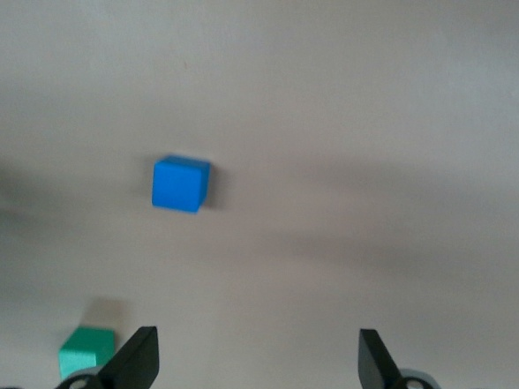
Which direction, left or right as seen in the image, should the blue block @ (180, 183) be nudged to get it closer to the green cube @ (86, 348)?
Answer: left
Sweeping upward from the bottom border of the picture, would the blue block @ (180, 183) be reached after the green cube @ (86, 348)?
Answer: yes
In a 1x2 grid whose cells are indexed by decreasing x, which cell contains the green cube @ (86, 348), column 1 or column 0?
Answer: column 1
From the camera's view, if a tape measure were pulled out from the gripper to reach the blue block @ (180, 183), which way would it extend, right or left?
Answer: left
